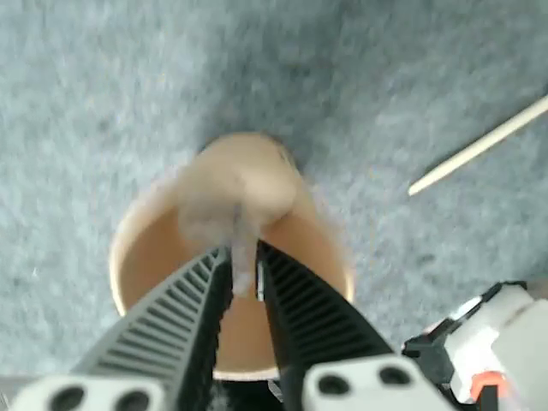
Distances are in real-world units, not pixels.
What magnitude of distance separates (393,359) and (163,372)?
0.046m

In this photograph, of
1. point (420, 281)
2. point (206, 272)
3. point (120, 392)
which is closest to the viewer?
point (120, 392)

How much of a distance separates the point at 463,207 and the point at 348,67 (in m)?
0.109

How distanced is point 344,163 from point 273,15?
0.082 meters

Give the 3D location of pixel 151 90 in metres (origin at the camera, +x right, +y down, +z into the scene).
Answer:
(-0.053, -0.052, 0.181)

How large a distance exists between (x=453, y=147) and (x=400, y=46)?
6.1cm

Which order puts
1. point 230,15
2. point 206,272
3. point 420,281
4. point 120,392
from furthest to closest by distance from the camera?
point 420,281
point 230,15
point 206,272
point 120,392

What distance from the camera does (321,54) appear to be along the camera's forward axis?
182 millimetres

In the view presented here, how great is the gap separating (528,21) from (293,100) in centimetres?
11.5

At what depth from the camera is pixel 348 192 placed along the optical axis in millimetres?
217

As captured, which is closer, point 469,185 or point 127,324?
point 127,324

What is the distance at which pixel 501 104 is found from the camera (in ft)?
0.650

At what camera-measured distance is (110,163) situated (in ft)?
0.643

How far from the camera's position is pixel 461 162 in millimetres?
211

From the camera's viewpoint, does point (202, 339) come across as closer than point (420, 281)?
Yes

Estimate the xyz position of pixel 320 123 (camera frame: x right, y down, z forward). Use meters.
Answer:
(0.027, -0.040, 0.198)

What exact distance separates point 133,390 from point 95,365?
15mm

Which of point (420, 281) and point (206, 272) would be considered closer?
point (206, 272)

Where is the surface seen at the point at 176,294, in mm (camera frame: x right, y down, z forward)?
(-24, 24, 101)

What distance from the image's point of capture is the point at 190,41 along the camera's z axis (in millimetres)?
172

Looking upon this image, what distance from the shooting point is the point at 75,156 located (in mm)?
194

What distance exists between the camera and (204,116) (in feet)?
0.620

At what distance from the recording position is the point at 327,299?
100 mm
